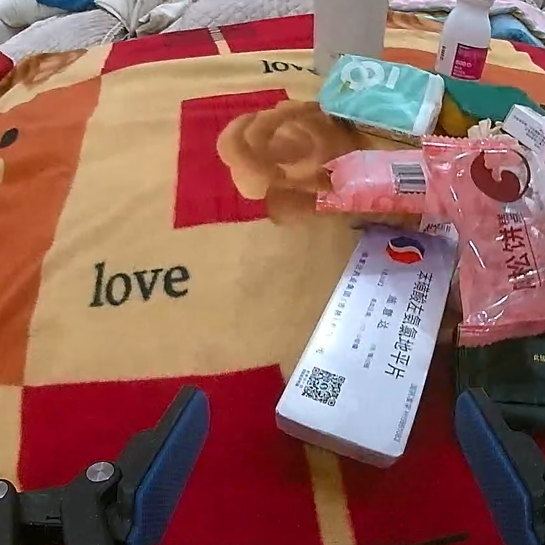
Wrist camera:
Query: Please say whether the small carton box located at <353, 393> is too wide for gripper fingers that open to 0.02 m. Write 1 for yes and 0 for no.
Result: 1
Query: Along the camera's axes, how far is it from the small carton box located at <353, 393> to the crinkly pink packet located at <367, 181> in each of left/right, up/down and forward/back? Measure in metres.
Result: 0.008 m right, 0.083 m up, 0.032 m forward.
